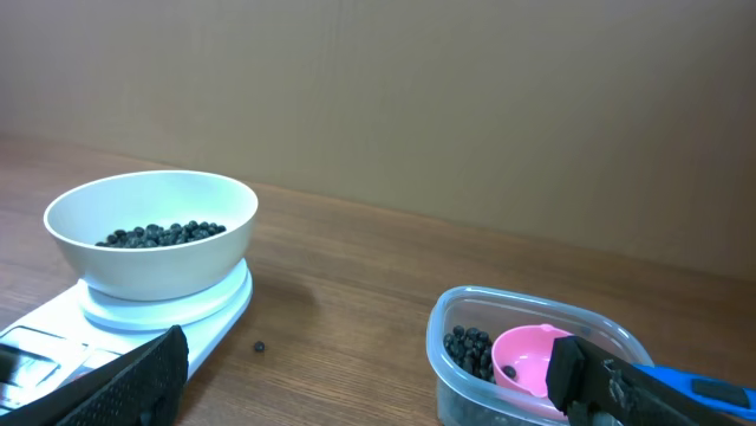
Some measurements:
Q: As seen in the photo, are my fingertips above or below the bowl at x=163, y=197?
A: Below
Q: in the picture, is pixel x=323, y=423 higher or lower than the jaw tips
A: Lower
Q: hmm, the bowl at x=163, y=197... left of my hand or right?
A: Left
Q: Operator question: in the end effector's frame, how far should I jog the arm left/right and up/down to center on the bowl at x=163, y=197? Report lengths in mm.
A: 229 millimeters to the left / 84 millimeters down
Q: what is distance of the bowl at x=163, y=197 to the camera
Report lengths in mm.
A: About 410 millimeters
